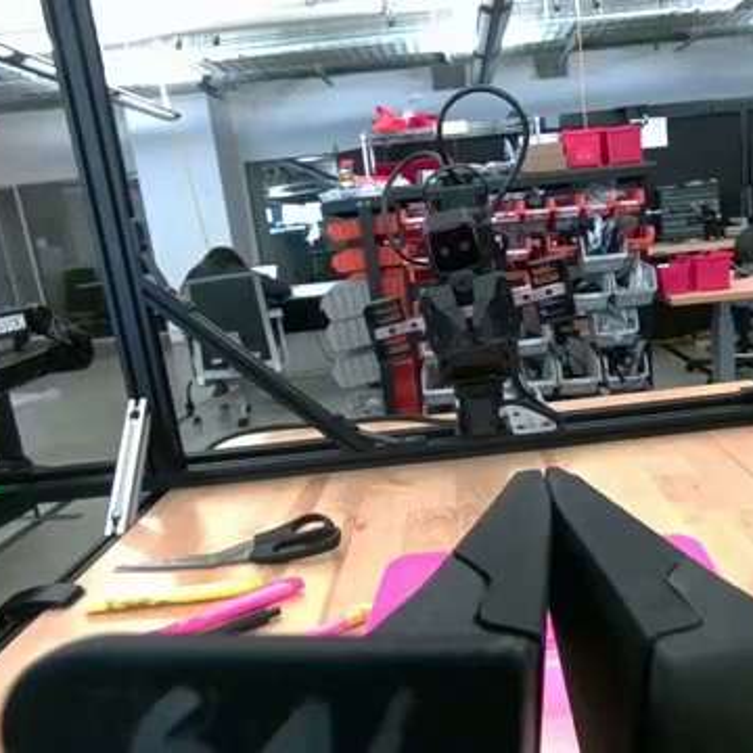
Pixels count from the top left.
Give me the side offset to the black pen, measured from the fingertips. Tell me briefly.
Maybe 6.6 in to the left.
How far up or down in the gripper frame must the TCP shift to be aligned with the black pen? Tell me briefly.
Nudge it 10.4 in down.
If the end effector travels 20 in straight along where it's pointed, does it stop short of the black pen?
no
